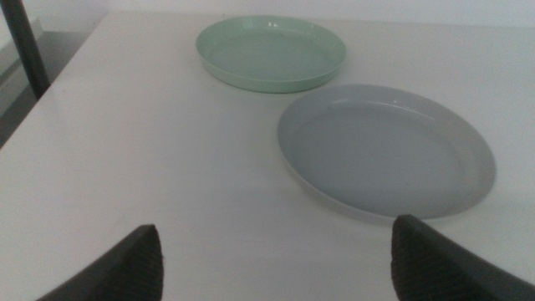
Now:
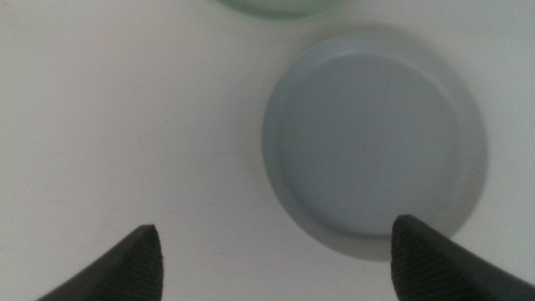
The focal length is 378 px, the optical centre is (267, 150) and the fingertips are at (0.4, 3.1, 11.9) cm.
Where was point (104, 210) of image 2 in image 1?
[122, 208]
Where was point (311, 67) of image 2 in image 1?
[310, 109]
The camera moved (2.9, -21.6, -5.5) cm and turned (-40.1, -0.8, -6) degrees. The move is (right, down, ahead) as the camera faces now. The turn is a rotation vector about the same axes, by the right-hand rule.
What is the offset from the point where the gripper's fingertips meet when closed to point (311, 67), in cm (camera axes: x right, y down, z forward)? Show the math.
In image 1: (310, 109)
Lens distortion: small
With the camera's turn undone = (310, 109) rotated by (40.1, 0.8, 6) degrees = (360, -236)
Shift in y = -236 - 67 = -303 px
Pixels from centre = -236 - 150 = -386 px
Depth = (focal length · move down - pixels from centre · move ahead) / shift = (378 · (-21.6) - (-386) · (-5.5)) / (-303) = (-8164.8 - 2123) / (-303) = -10287.8 / (-303) = 34.0 cm
Right of the camera = (x - centre x) · depth / focal length = (311 - 267) · 34.0 / 378 = 4.0 cm
Down from the camera = (y - centre y) · depth / focal length = (67 - 150) · 34.0 / 378 = -7.5 cm
Offset = (right, down, depth) - fingertips = (4.0, -7.5, 34.0) - (0.4, 3.1, 11.9) = (3.6, -10.6, 22.1) cm
If I closed now, would that point be between the fingertips? no
